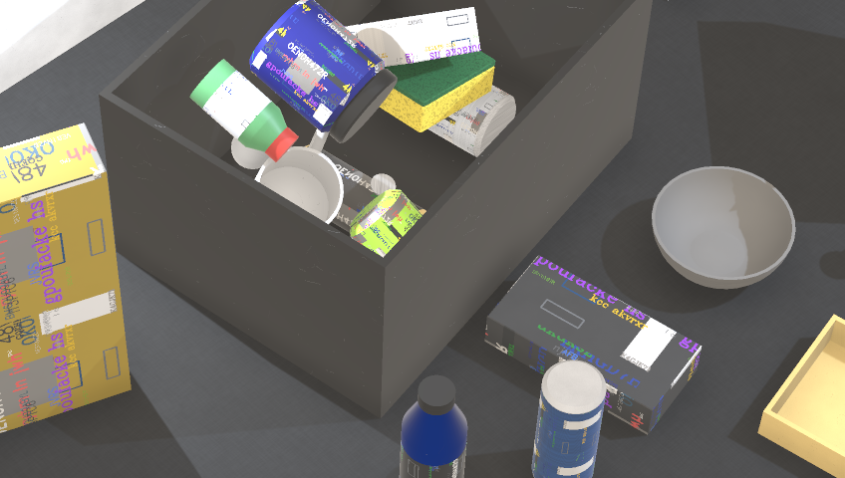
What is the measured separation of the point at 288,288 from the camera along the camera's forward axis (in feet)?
6.887

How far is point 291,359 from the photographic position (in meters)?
2.183

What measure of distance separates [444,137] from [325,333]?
28.9 cm

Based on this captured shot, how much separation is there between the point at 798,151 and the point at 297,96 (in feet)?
1.692

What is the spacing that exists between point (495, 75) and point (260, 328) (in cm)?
38.4

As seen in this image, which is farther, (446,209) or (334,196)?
(334,196)

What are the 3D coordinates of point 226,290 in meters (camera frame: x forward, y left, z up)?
(2.171, 0.172, -0.045)

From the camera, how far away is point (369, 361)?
82.57 inches

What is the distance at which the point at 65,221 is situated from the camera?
6.388ft

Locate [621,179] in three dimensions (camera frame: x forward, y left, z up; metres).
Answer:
(2.323, -0.187, 0.056)

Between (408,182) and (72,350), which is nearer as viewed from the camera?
(72,350)

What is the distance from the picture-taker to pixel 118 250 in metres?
2.250

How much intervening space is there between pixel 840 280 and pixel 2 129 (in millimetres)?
795

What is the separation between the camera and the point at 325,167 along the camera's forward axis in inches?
85.88

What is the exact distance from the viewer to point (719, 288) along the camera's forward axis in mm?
2218

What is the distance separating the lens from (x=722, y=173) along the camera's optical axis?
2.275m

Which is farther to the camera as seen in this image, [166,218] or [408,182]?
[408,182]

